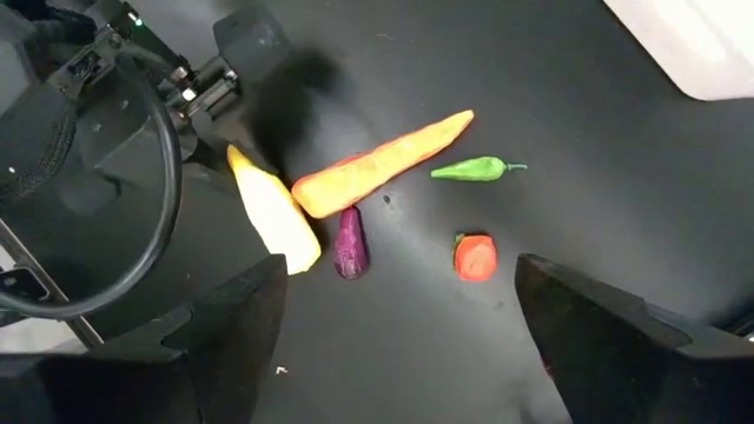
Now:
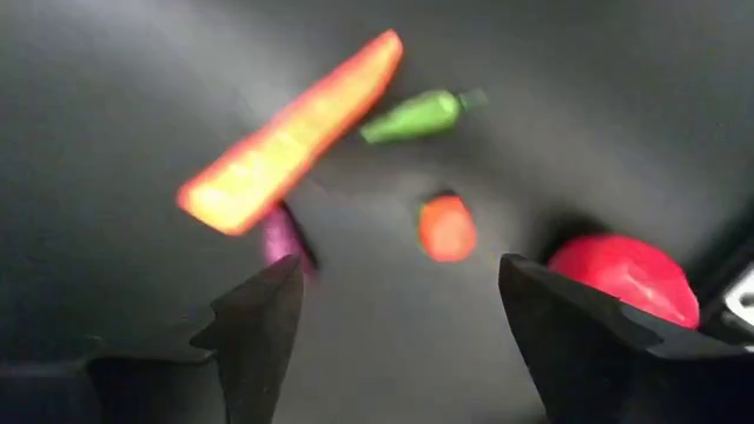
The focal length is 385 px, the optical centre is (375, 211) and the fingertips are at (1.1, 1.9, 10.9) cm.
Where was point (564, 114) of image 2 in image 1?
[588, 192]
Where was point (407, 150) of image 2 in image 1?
[458, 190]
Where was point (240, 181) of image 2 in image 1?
[338, 183]
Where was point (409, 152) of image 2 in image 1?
[460, 192]
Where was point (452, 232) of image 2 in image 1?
[480, 259]
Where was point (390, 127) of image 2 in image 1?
[449, 169]
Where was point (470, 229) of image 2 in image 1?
[494, 260]
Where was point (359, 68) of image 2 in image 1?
[440, 126]
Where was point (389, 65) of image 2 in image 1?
[461, 127]
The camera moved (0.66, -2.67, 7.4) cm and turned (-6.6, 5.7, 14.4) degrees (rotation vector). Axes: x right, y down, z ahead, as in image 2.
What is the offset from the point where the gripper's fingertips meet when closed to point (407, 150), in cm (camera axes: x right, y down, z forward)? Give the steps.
In image 1: (458, 190)
Lens distortion: small
Without the rotation = (458, 190) rotated by (6.6, -5.7, -14.4) degrees = (407, 131)
Shift in y = 131 − 150 = -19 px
Pixels from centre = 131 − 211 = -80 px
Depth = (focal length × move down − pixels from centre × move ahead) ÷ shift = (385 × (-2.67) − (-80) × 7.4) ÷ (-19) = (-1027.95 − (-592)) ÷ (-19) = -435.95 ÷ (-19) = 22.9 cm
Right of the camera = (x − centre x) × depth ÷ focal length = (407 − 375) × 22.9 ÷ 385 = 1.9 cm
Down from the camera = (y − centre y) × depth ÷ focal length = (150 − 211) × 22.9 ÷ 385 = -3.6 cm
From the fingertips = (right, down, depth) − fingertips = (1.9, -3.6, 22.9) − (1.1, 1.9, 10.9) = (0.8, -5.5, 12.0) cm
Between the fingers? no
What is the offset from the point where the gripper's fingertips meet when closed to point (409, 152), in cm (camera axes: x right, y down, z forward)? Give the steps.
In image 1: (460, 192)
Lens distortion: small
Without the rotation = (460, 192) rotated by (6.6, -5.7, -14.4) degrees = (409, 132)
Shift in y = 132 − 152 = -20 px
Pixels from centre = 132 − 211 = -79 px
Depth = (focal length × move down − pixels from centre × move ahead) ÷ shift = (385 × (-2.67) − (-79) × 7.4) ÷ (-20) = (-1027.95 − (-584.6)) ÷ (-20) = -443.35 ÷ (-20) = 22.2 cm
Right of the camera = (x − centre x) × depth ÷ focal length = (409 − 375) × 22.2 ÷ 385 = 2.0 cm
Down from the camera = (y − centre y) × depth ÷ focal length = (152 − 211) × 22.2 ÷ 385 = -3.4 cm
From the fingertips = (right, down, depth) − fingertips = (2.0, -3.4, 22.2) − (1.1, 1.9, 10.9) = (0.9, -5.3, 11.3) cm
Between the fingers? no
